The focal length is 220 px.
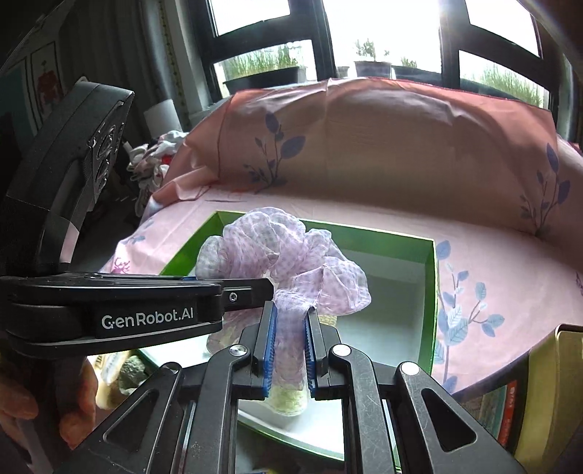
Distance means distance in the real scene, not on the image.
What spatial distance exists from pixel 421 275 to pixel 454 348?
0.307 ft

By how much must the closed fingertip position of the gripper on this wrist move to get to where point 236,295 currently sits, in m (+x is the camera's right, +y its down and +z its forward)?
(-0.029, -0.012, -0.014)

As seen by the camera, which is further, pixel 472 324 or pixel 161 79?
pixel 161 79

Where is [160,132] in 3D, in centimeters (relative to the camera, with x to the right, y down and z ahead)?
(-63.4, -57.2, 85.8)

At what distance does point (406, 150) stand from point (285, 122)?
0.800ft

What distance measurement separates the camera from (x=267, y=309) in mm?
107

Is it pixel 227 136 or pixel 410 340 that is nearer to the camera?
pixel 410 340

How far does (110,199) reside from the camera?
5.590 feet

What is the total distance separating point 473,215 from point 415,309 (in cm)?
24.2

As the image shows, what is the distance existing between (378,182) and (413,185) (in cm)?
6.7

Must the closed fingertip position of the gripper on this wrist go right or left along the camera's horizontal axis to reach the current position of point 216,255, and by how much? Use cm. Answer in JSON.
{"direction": "left", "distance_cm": 4.8}

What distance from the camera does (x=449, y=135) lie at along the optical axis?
284 millimetres

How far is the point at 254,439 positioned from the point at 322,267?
16.9 centimetres

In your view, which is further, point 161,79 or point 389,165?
point 161,79

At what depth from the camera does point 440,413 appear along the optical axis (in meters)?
0.043

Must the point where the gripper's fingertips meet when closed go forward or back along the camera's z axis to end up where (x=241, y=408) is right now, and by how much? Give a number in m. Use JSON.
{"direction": "forward", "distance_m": 0.044}

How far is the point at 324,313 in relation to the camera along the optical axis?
121 millimetres

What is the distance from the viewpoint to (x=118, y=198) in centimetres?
178.7

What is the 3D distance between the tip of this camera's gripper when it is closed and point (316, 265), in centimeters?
3.1

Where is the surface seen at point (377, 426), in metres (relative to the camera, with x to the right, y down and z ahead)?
(0.023, 0.046, 0.042)

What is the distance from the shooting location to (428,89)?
299 millimetres

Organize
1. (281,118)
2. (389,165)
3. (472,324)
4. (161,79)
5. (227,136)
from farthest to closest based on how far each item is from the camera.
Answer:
(161,79)
(227,136)
(281,118)
(389,165)
(472,324)

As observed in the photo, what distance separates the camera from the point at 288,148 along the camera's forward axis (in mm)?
433

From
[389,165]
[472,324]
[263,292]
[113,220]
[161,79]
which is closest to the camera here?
[263,292]

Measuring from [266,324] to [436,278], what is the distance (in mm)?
152

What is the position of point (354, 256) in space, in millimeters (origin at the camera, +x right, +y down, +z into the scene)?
(74, 8, 252)

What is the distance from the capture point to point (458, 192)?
1.016 feet
